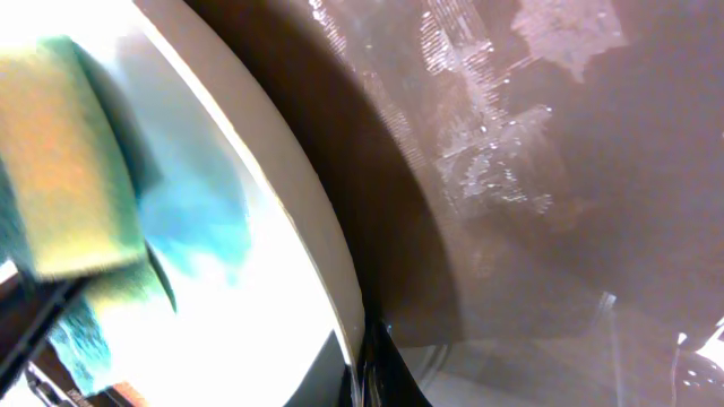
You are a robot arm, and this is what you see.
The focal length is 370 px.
### I'm trying to figure out if the spot at (522,192) or the spot at (167,171) is closer to the camera. Which?
the spot at (522,192)

### Where along the depth axis is the spot at (269,251), counting from the camera in cm?
10.0 cm

### distance camera the spot at (695,382)
Answer in cm.
6.1 cm

### How far would I have to move to get from the spot at (414,166) to the spot at (522,192) in a straight line in cm?
1.9 cm

### Is the spot at (445,165) or is the spot at (118,271) the farther one from the camera?
the spot at (118,271)

